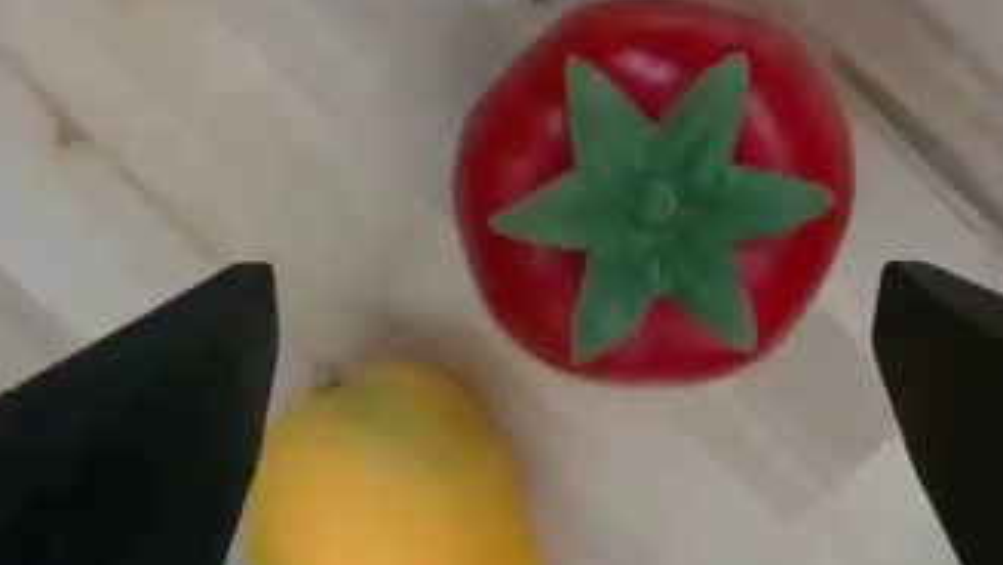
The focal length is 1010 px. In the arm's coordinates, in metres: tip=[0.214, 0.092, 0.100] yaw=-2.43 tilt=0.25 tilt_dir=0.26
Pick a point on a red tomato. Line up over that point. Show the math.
Red tomato: at (657, 185)
Spot straight below the gripper: (651, 192)
Gap right in the picture ≈ 0.001 m
Gap up in the picture ≈ 0.002 m
Picture right, in the arm's axes = (cos(yaw), sin(yaw)) = (cos(-2.43), sin(-2.43)) = (-0.757, -0.653)
Picture up, in the arm's axes = (-sin(yaw), cos(yaw)) = (0.653, -0.757)
Move = gap right × picture right + gap up × picture up = 0.001 × (-0.757, -0.653) + 0.002 × (0.653, -0.757) = (0.001, -0.002) m
Goal = tip + move = (0.214, 0.092) + (0.001, -0.002) = (0.215, 0.090) m
Length of the move = √(0.001² + (-0.002)²) = 0.002 m
Lined up before moving (within 0.02 m)? 0.002 < 0.02, so yes
